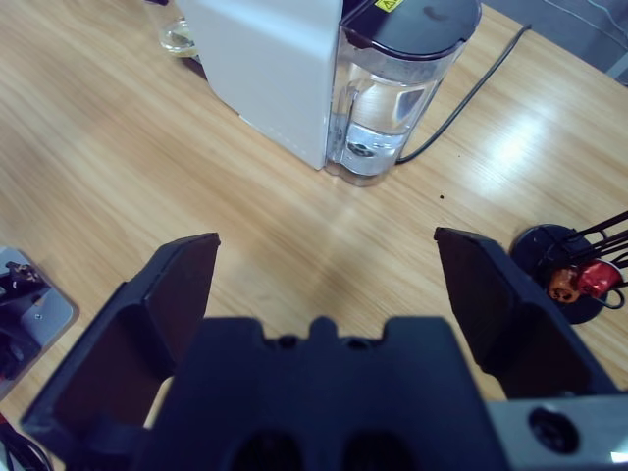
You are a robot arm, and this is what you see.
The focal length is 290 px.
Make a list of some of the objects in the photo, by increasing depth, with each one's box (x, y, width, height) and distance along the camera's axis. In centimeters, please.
white coffee machine: [178, 0, 303, 185], 22.9 cm
red coffee capsule: [577, 260, 46, 38], 24.7 cm
gray metal tray: [0, 247, 78, 152], 27.0 cm

